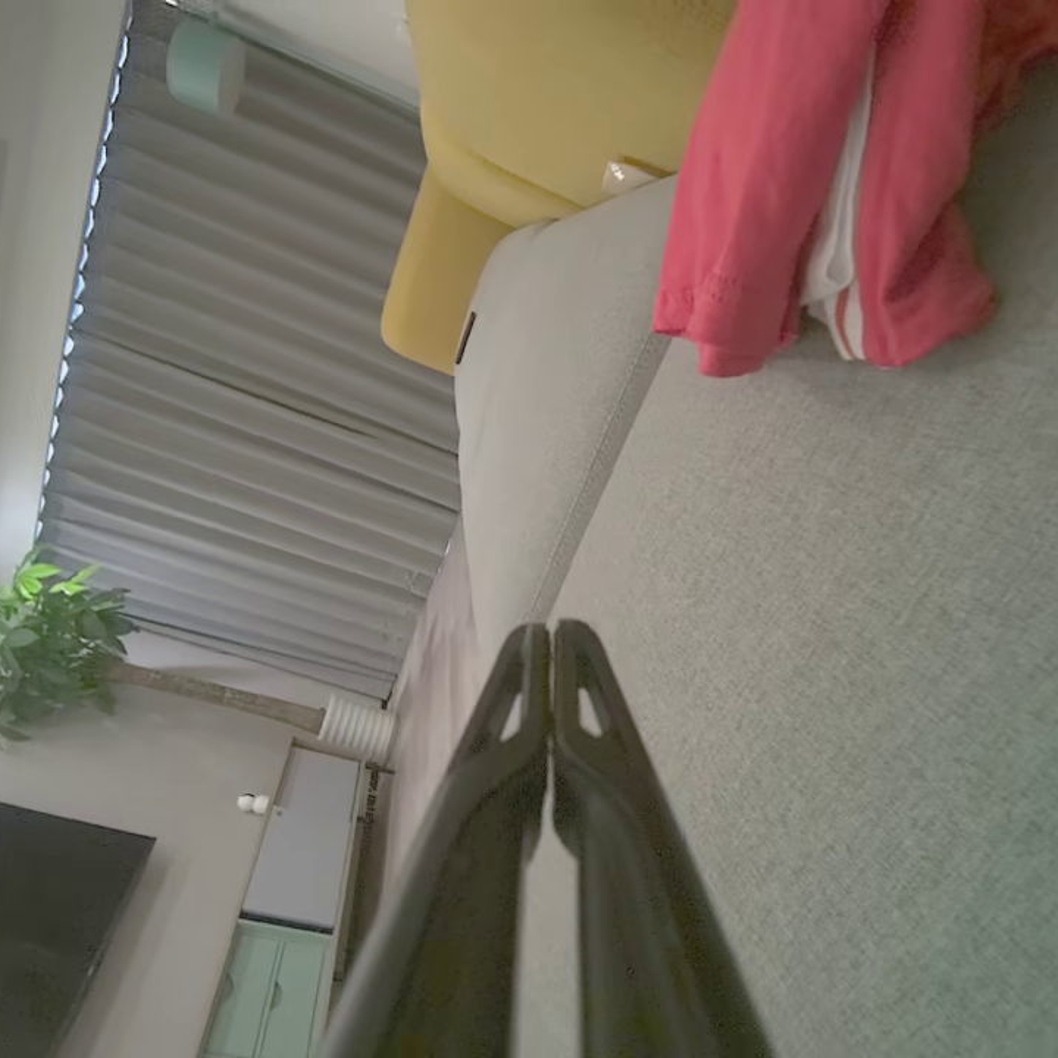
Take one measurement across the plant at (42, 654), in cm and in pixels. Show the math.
True size: about 77.8 cm
Endpoints: (22, 740), (63, 569)
Size in pixels = sqrt((63 - 22)^2 + (740 - 569)^2) = 176 px
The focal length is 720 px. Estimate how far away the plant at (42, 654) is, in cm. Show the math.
Distance = focal length * true size / size in pixels = 720 * 77.8 / 176 = 318.3 cm
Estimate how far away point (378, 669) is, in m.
4.402
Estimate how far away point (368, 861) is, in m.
3.170
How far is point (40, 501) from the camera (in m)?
3.775
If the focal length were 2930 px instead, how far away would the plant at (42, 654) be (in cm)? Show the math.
Distance = focal length * true size / size in pixels = 2930 * 77.8 / 176 = 1295.2 cm
